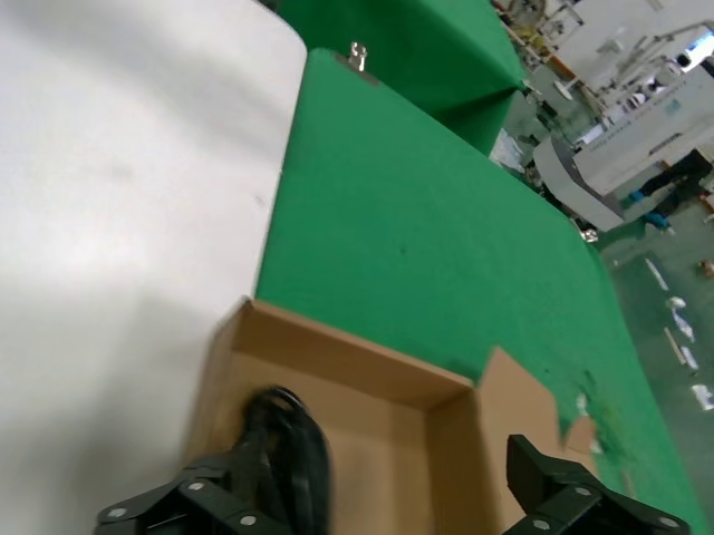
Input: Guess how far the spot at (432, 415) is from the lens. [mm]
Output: Estimated at 332 mm.
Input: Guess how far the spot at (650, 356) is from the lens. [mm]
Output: Estimated at 2796 mm.
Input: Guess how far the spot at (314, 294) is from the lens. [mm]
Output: Estimated at 338 mm.
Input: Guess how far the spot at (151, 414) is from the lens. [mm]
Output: Estimated at 225 mm.
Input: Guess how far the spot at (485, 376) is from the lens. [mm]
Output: Estimated at 325 mm.
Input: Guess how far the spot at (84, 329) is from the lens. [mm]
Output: Estimated at 227 mm.
